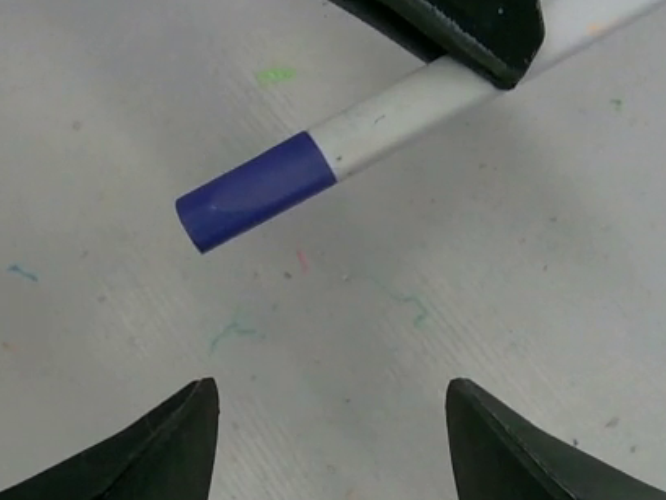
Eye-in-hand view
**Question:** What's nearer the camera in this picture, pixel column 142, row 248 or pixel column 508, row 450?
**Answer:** pixel column 508, row 450

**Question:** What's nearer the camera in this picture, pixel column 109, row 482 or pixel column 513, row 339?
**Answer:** pixel column 109, row 482

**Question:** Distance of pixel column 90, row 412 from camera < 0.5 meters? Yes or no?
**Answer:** yes

